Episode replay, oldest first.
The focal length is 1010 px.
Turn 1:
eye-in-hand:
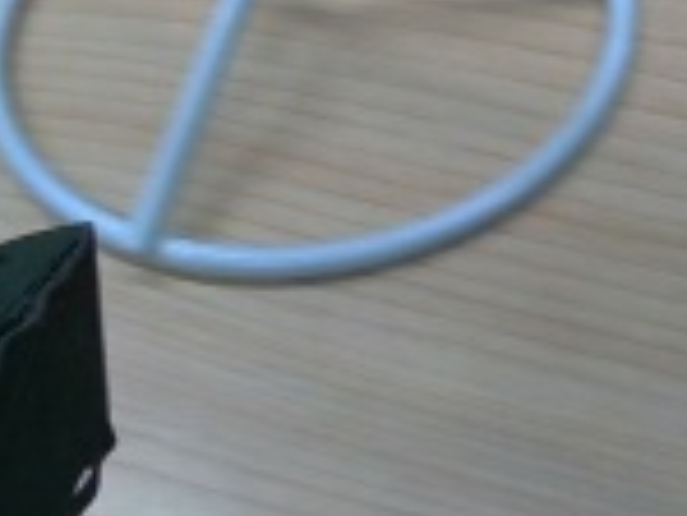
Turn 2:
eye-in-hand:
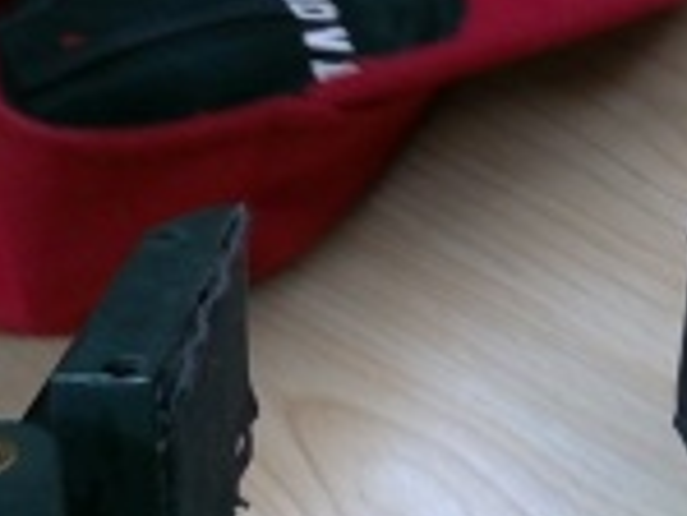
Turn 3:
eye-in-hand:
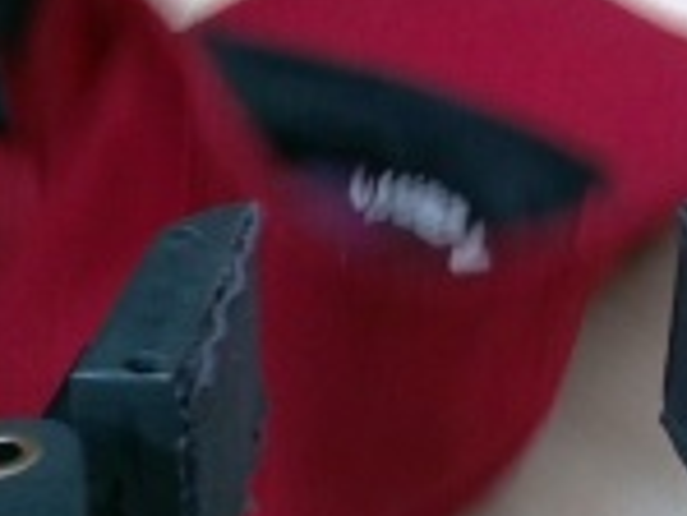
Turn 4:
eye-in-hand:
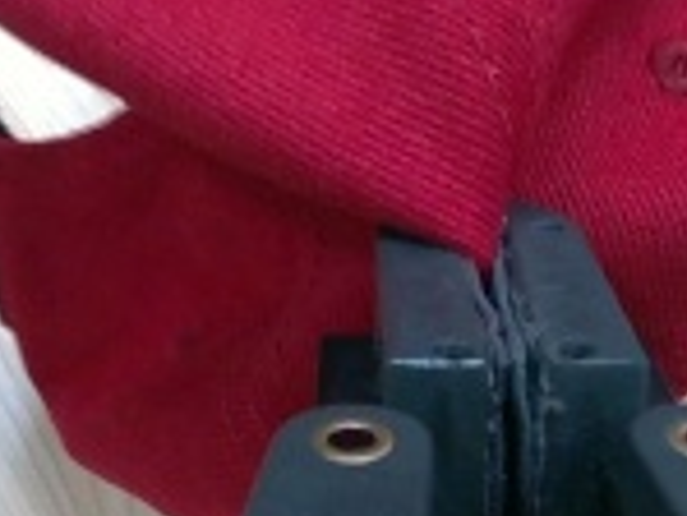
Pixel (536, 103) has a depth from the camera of 10 cm.
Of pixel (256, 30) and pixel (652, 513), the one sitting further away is pixel (256, 30).
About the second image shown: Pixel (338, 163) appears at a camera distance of 21 cm.
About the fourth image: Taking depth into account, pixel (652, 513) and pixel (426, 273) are 3 cm apart.
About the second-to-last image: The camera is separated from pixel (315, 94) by 26 cm.
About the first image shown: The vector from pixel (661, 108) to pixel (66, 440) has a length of 14 cm.
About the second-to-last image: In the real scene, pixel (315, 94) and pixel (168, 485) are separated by 20 cm, point to point.
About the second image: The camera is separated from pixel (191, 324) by 8 cm.
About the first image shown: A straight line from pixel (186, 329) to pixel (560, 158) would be 7 cm long.
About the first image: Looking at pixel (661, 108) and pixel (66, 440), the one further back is pixel (661, 108).
